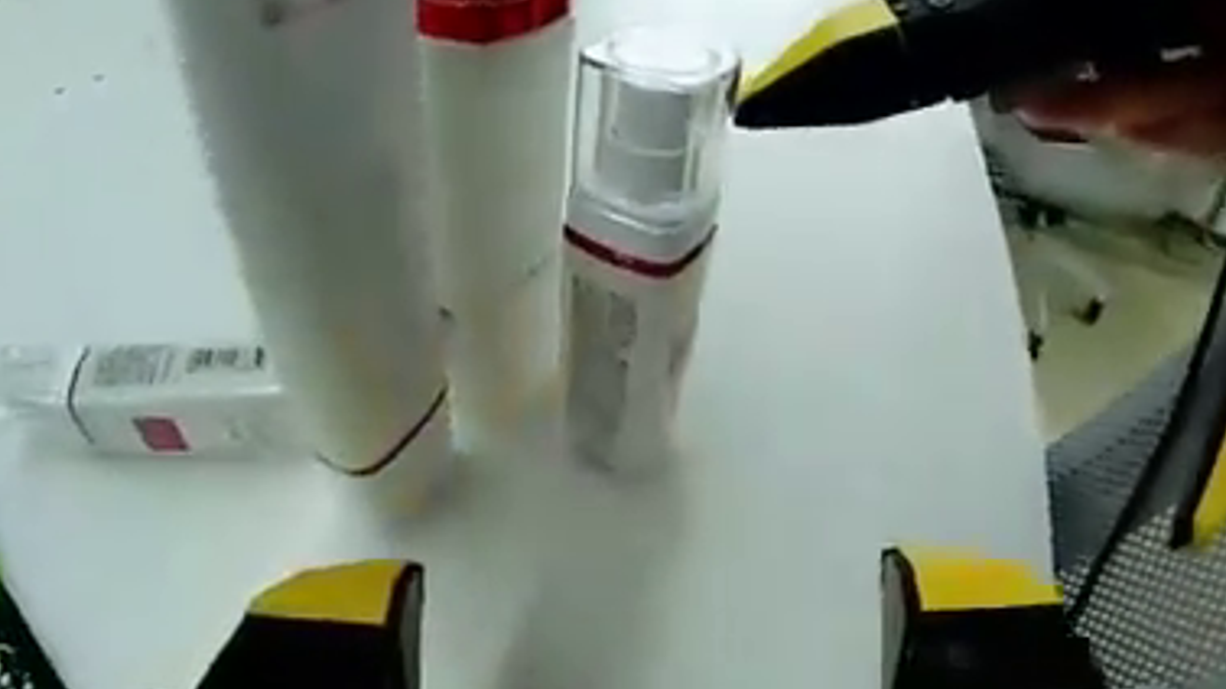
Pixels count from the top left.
How far into the scene is the small pump bottle, counting from the camera (cm)? Answer: 14.1 cm
Determine the physical width of the small pump bottle. Measure in cm. Answer: 3.1 cm
